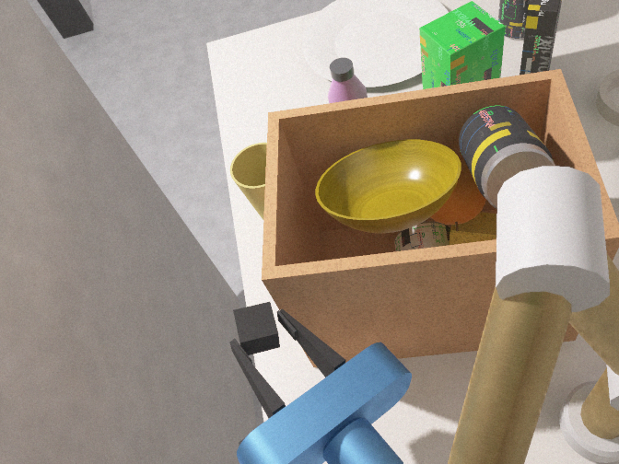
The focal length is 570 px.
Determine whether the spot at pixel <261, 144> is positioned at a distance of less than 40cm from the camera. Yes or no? No.
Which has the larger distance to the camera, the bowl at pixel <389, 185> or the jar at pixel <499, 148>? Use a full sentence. Of the bowl at pixel <389, 185> and the jar at pixel <499, 148>, the one with the larger depth is the bowl.
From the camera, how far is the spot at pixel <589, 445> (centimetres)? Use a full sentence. From where the picture was taken, the spot at pixel <589, 445> is about 53.0cm away.
